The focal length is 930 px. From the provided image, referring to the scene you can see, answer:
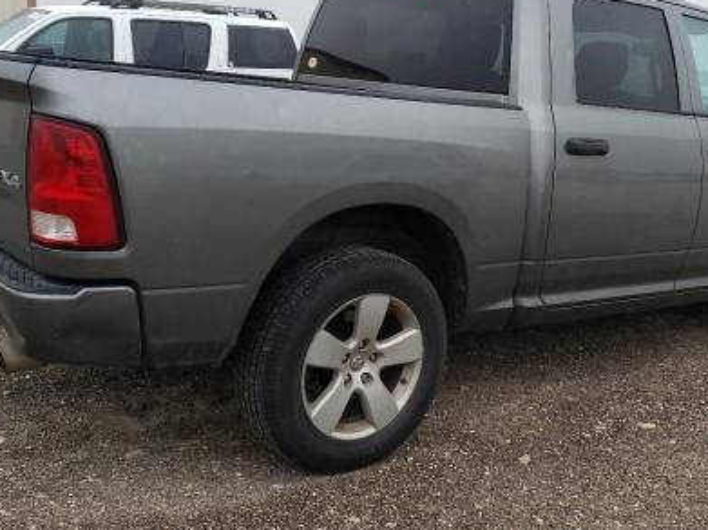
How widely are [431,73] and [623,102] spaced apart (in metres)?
0.82

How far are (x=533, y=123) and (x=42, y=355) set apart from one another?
74.8 inches

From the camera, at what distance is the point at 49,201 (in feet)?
8.51

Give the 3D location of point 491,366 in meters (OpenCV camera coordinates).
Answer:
(0.66, 0.49, 4.41)

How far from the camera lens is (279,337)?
116 inches

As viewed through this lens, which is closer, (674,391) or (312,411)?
(312,411)

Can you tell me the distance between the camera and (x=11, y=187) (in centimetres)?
273

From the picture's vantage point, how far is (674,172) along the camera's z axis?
390cm

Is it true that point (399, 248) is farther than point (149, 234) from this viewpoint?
Yes

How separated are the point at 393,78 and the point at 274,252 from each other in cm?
136

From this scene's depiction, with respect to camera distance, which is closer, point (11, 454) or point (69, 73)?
point (69, 73)

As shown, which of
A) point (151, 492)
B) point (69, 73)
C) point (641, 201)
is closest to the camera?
point (69, 73)

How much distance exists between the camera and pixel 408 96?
10.8 feet

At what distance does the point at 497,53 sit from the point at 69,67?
1.72 metres

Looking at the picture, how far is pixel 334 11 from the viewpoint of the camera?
174 inches

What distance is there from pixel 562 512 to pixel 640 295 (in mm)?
1338

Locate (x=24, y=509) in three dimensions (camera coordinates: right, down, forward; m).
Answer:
(-1.02, 0.76, 2.94)

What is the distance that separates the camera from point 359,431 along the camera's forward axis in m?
3.22

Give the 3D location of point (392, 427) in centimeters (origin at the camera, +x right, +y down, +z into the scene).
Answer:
(14, 58, 328)

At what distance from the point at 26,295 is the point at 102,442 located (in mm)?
958

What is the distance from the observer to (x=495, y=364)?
444 centimetres

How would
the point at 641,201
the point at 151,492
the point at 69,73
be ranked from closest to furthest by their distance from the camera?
the point at 69,73, the point at 151,492, the point at 641,201

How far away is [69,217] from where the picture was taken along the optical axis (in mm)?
2586
